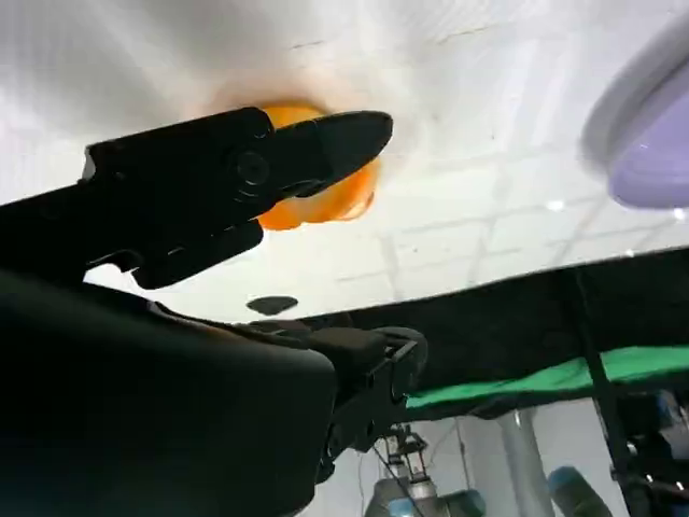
I want to know how far the surface at (535, 234) is from the surface at (258, 16). Give it in centimetres. Return JSON.
=> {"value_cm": 32}
I need to know: is the surface at (435, 391) nearer the camera than the surface at (111, 94) is? Return JSON.
=> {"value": false}
Which lies at a shorter distance from the camera: the surface at (535, 234) or the surface at (258, 16)? Return JSON.
=> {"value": "surface at (258, 16)"}
please estimate depth for the surface at (95, 47)
Give it in centimetres. Return JSON.
=> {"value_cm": 16}
What's the depth of the surface at (587, 84) in this frame? Give it in centimetres. Return JSON.
=> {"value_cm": 21}
